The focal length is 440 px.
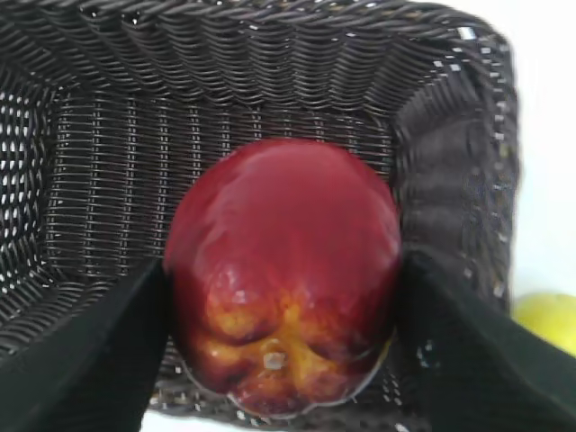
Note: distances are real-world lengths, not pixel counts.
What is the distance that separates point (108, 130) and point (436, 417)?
26.1cm

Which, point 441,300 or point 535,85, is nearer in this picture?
point 441,300

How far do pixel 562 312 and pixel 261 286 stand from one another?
0.238 meters

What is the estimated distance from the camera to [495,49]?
19.2 centimetres

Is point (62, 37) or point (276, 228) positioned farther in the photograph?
point (62, 37)

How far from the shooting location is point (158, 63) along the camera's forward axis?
0.817ft

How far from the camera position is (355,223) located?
103mm

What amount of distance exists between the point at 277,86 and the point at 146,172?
0.103 metres

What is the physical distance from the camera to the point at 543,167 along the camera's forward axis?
264 mm

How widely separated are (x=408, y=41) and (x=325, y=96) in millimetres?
69

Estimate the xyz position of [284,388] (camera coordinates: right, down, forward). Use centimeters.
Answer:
(-0.1, 4.2, 10.0)

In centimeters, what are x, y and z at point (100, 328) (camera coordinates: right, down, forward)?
(-3.6, 2.4, 8.4)

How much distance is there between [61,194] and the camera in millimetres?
293

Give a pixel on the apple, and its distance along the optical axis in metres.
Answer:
[283,271], 0.094 metres

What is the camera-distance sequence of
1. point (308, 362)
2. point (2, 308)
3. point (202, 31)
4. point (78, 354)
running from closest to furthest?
point (78, 354) → point (308, 362) → point (202, 31) → point (2, 308)

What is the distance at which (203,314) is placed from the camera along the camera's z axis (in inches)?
3.76

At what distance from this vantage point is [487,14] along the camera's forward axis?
0.266 metres

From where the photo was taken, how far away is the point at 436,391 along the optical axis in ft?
0.326
